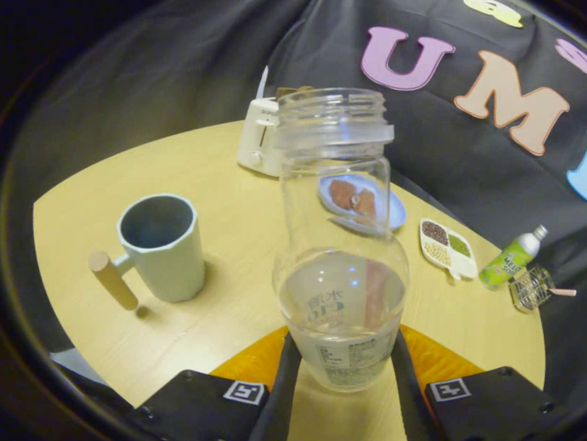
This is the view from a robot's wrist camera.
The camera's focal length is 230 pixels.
I need to know which of the spot at <399, 165> and the spot at <231, 210> is farther from the camera.
Answer:
The spot at <399, 165> is the more distant one.
Where in the image do you see a round wooden table, and how far from the camera (in cm)?
Answer:
<209, 179>, 45.3 centimeters
What distance is the small green bottle from the camera at in cm?
Answer:
Roughly 28.7 centimeters from the viewpoint.
